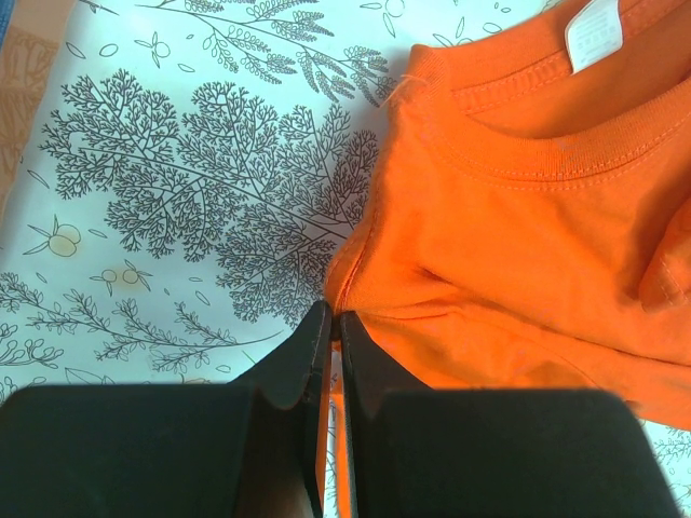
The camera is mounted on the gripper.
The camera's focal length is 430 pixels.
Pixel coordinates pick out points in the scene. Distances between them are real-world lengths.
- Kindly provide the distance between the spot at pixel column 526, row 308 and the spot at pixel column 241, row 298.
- 137 millimeters
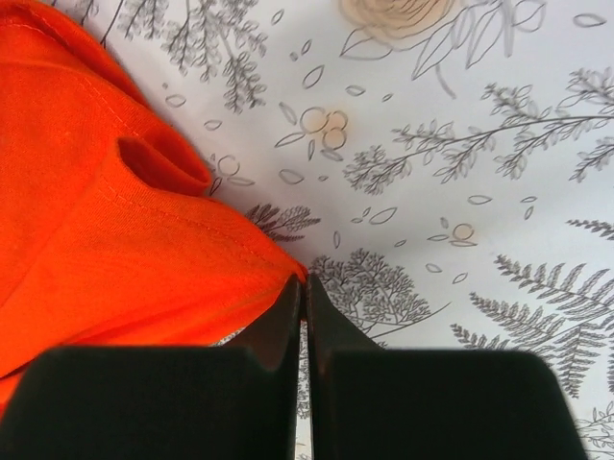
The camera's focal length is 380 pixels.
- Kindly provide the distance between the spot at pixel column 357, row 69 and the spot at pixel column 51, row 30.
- 103 millimeters
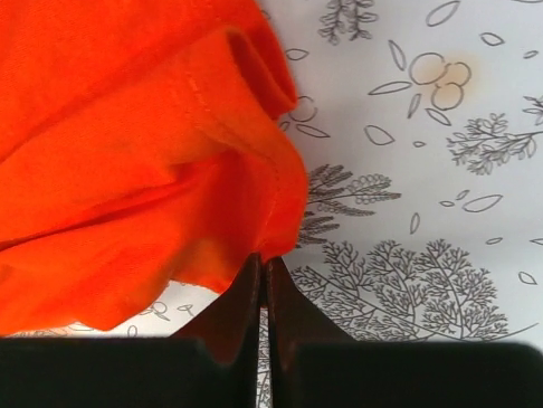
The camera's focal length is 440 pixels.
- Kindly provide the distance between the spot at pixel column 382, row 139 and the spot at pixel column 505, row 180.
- 39 millimeters
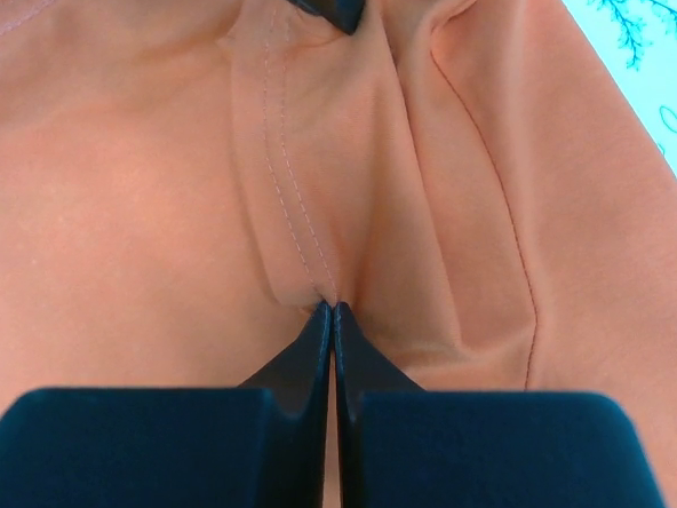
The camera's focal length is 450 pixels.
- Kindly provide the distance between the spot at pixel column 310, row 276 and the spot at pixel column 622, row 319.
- 105 millimeters
